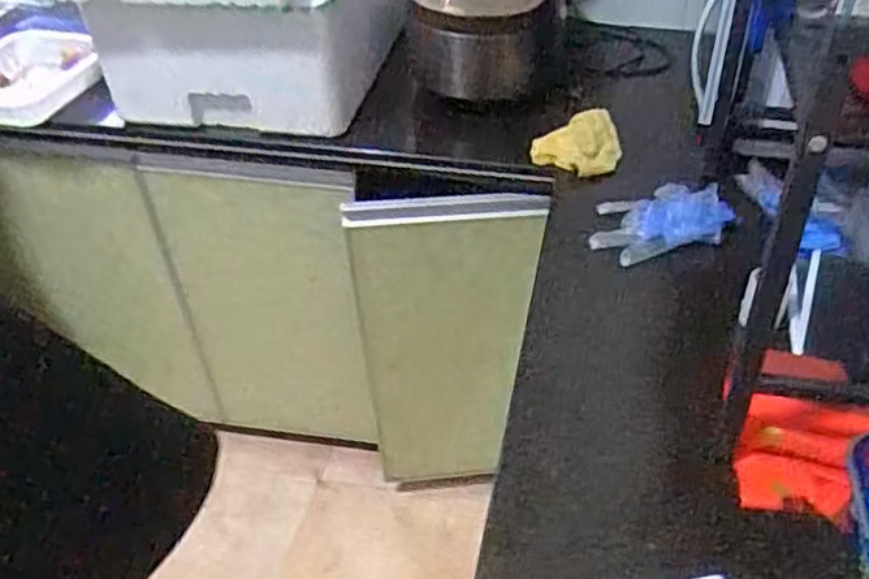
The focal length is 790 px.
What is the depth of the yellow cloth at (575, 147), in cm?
119.5
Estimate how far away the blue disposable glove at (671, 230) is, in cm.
104.6
